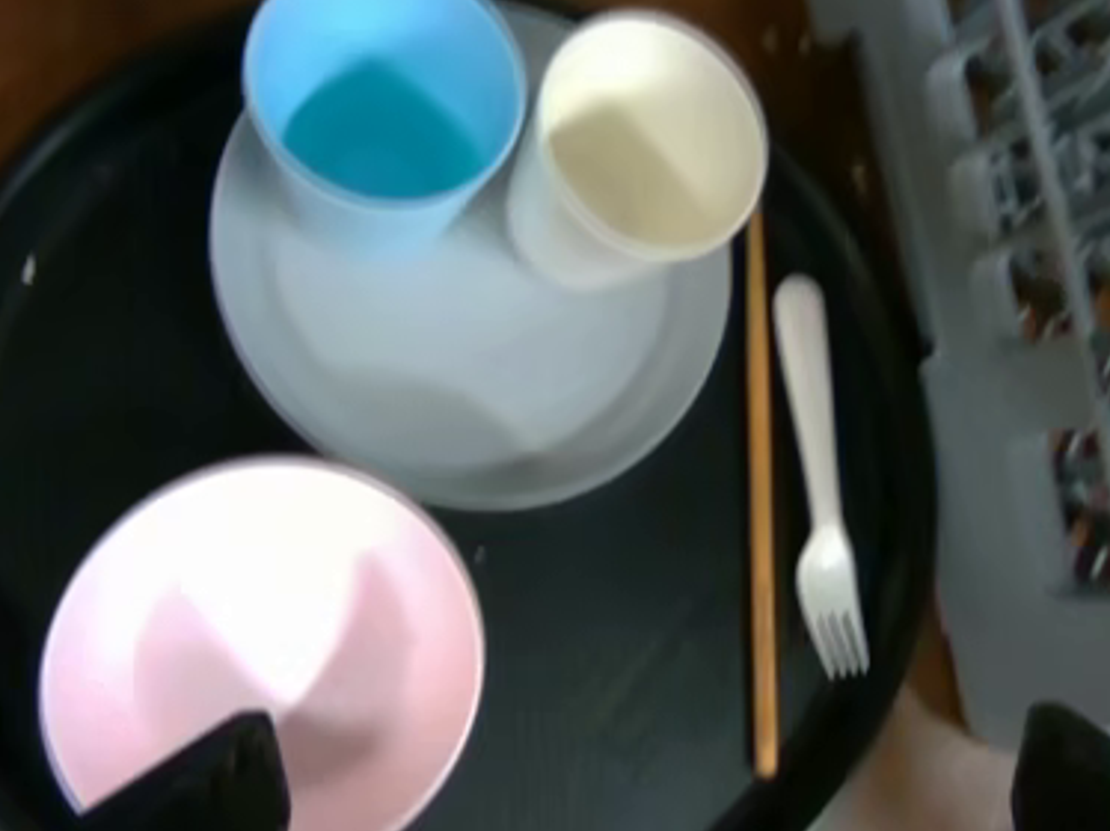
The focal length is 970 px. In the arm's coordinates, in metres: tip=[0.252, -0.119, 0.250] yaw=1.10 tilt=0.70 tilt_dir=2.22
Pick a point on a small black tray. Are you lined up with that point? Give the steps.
Small black tray: at (601, 829)
Spot straight below the gripper: (393, 627)
Error right in the picture ~ 0.077 m
Error up in the picture ~ -0.073 m
Picture right, in the arm's axes = (cos(yaw), sin(yaw)) = (cos(1.10), sin(1.10)) = (0.454, 0.891)
Picture up, in the arm's axes = (-sin(yaw), cos(yaw)) = (-0.891, 0.454)
Move = error right * picture right + error up * picture up = 0.077 * (0.454, 0.891) + (-0.073) * (-0.891, 0.454) = (0.100, 0.035) m
Target = tip + move = (0.252, -0.119) + (0.100, 0.035) = (0.352, -0.084) m
Distance to move = sqrt(0.100**2 + 0.035**2) = 0.106 m
Lined up (within 0.02 m)? 0.106 >= 0.02, so no
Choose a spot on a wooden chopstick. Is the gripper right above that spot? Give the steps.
Wooden chopstick: at (764, 687)
Spot straight below the gripper: (393, 627)
Error right in the picture ~ 0.142 m
Error up in the picture ~ -0.023 m
Picture right, in the arm's axes = (cos(yaw), sin(yaw)) = (cos(1.10), sin(1.10)) = (0.454, 0.891)
Picture up, in the arm's axes = (-sin(yaw), cos(yaw)) = (-0.891, 0.454)
Move = error right * picture right + error up * picture up = 0.142 * (0.454, 0.891) + (-0.023) * (-0.891, 0.454) = (0.085, 0.116) m
Target = tip + move = (0.252, -0.119) + (0.085, 0.116) = (0.337, -0.003) m
Distance to move = sqrt(0.085**2 + 0.116**2) = 0.144 m
Lined up (within 0.02 m)? 0.144 >= 0.02, so no
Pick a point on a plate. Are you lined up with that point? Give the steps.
Plate: at (488, 384)
Spot straight below the gripper: (393, 627)
Error right in the picture ~ 0.029 m
Error up in the picture ~ 0.088 m
Picture right, in the arm's axes = (cos(yaw), sin(yaw)) = (cos(1.10), sin(1.10)) = (0.454, 0.891)
Picture up, in the arm's axes = (-sin(yaw), cos(yaw)) = (-0.891, 0.454)
Move = error right * picture right + error up * picture up = 0.029 * (0.454, 0.891) + 0.088 * (-0.891, 0.454) = (-0.065, 0.066) m
Target = tip + move = (0.252, -0.119) + (-0.065, 0.066) = (0.187, -0.053) m
Distance to move = sqrt((-0.065)**2 + 0.066**2) = 0.093 m
Lined up (within 0.02 m)? 0.093 >= 0.02, so no
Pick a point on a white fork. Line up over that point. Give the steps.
White fork: at (823, 574)
Spot straight below the gripper: (393, 627)
Error right in the picture ~ 0.167 m
Error up in the picture ~ 0.020 m
Picture right, in the arm's axes = (cos(yaw), sin(yaw)) = (cos(1.10), sin(1.10)) = (0.454, 0.891)
Picture up, in the arm's axes = (-sin(yaw), cos(yaw)) = (-0.891, 0.454)
Move = error right * picture right + error up * picture up = 0.167 * (0.454, 0.891) + 0.020 * (-0.891, 0.454) = (0.058, 0.158) m
Target = tip + move = (0.252, -0.119) + (0.058, 0.158) = (0.310, 0.039) m
Distance to move = sqrt(0.058**2 + 0.158**2) = 0.168 m
Lined up before moving (within 0.02 m)? 0.168 >= 0.02, so no
